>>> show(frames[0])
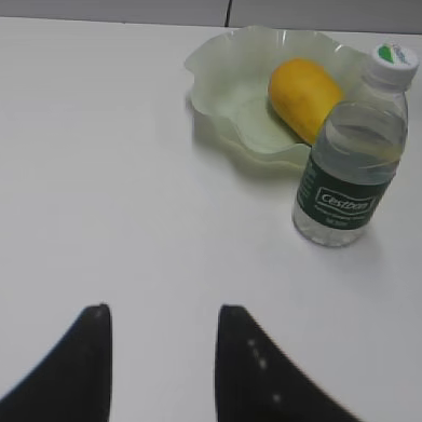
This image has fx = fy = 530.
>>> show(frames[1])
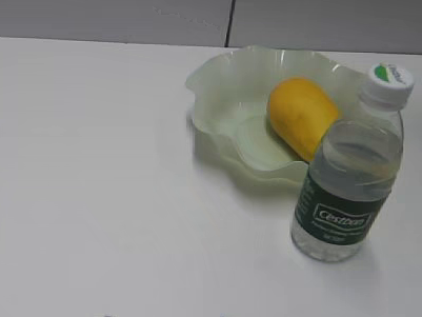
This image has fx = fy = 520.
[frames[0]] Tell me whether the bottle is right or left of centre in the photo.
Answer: Right
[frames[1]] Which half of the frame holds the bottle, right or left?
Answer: Right
